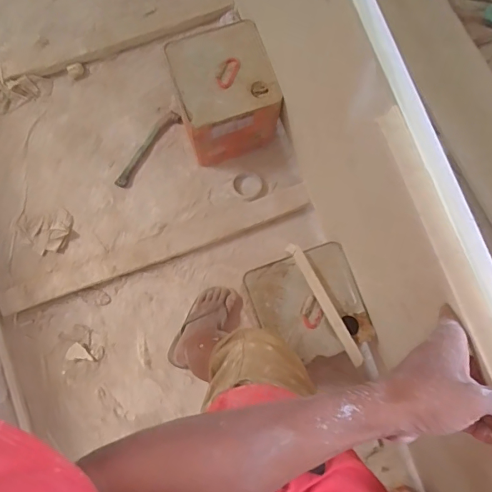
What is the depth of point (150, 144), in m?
1.239
